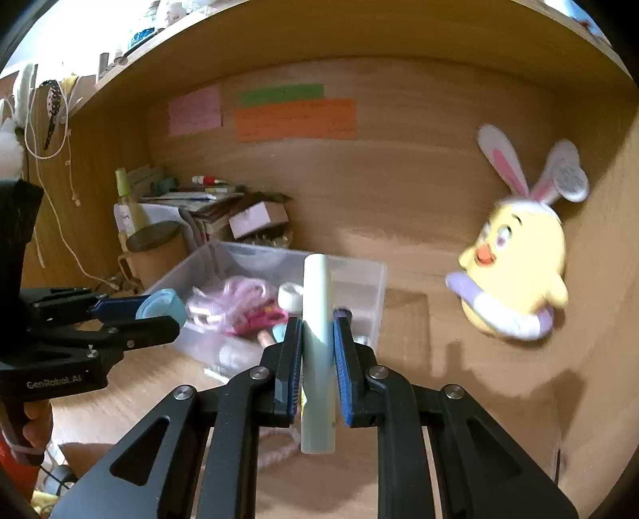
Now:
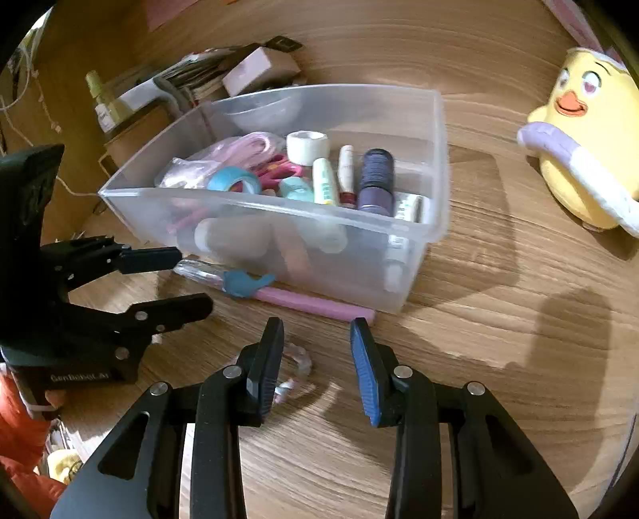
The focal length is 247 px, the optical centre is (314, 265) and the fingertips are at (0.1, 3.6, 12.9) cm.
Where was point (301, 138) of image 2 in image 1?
[289, 293]
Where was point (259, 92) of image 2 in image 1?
[261, 246]
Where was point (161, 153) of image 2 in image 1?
[181, 279]
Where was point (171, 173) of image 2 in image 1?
[192, 302]
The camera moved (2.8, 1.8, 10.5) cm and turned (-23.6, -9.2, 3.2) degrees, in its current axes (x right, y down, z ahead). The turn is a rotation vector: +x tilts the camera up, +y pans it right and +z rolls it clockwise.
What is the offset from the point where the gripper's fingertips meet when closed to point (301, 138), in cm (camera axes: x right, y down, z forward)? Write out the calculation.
In image 1: (289, 293)
Lens distortion: too large to triangulate
Depth: about 19.3 cm
Right of the camera: about -1.1 cm
Down from the camera: about -10.9 cm
From the fingertips = (right, down, depth) - fingertips = (-1.1, -10.9, 19.3) - (0.1, 3.6, 12.9) = (-1.2, -14.5, 6.4) cm
Between the fingers? no
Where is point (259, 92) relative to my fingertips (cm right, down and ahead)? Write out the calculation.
In image 1: (261, 246)
Lens distortion: too large to triangulate
Depth: about 19.8 cm
Right of the camera: about -5.5 cm
Down from the camera: about -17.2 cm
From the fingertips = (right, down, depth) - fingertips = (-5.5, -17.2, 19.8) - (0.1, 3.6, 12.9) = (-5.6, -20.8, 6.9) cm
Between the fingers? no
